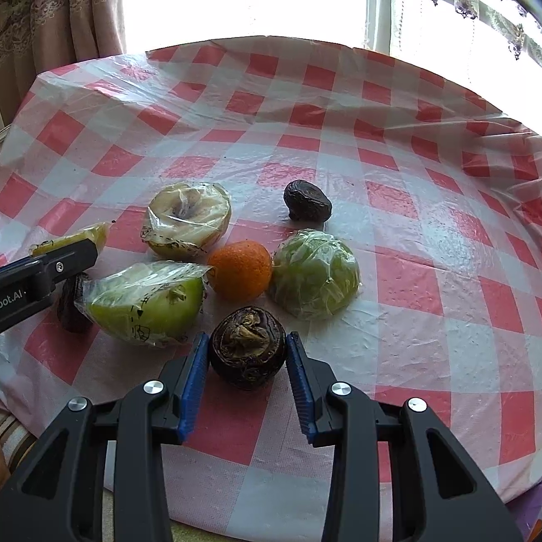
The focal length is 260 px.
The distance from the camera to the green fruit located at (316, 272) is 134 mm.
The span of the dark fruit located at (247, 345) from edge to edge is 37 mm.
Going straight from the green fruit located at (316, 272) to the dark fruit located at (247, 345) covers 54 mm.
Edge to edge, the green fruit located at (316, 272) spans 53 mm.
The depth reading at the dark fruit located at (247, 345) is 110 mm.
